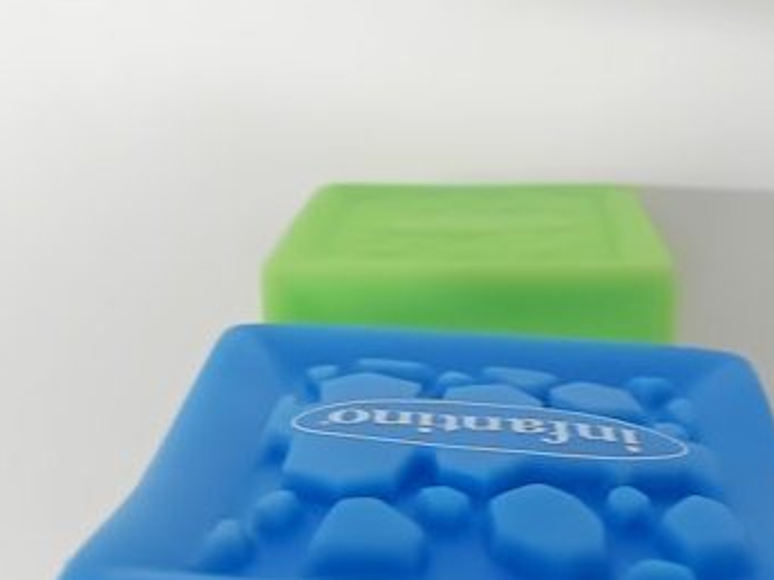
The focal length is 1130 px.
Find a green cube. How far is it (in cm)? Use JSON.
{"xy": [495, 260], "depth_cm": 14.6}
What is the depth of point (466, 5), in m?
0.180
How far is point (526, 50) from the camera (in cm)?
18.2
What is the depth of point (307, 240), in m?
0.155
